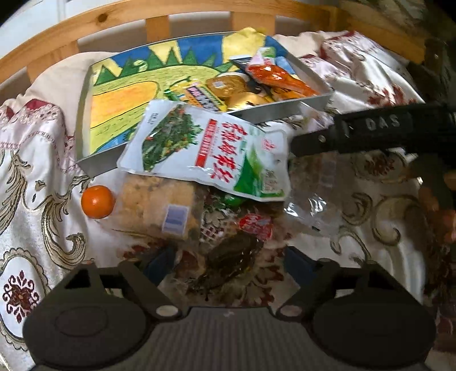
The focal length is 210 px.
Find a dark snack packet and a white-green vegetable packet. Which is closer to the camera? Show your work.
Dark snack packet: pixel (230, 257), depth ≈ 14.7 cm
White-green vegetable packet: pixel (208, 151), depth ≈ 17.8 cm
Comparison: 14.7 < 17.8
Closer to the camera: dark snack packet
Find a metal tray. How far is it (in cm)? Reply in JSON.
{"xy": [274, 112], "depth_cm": 24.5}
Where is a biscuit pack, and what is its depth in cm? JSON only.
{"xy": [163, 205], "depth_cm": 15.1}
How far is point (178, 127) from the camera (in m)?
0.191
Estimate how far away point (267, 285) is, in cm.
14.5
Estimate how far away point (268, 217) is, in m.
0.178
